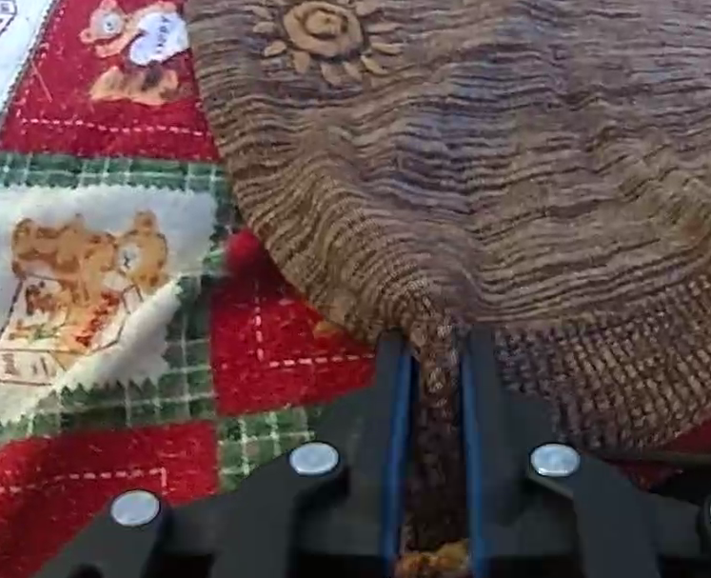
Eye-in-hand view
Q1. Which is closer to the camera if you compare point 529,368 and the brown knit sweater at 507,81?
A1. point 529,368

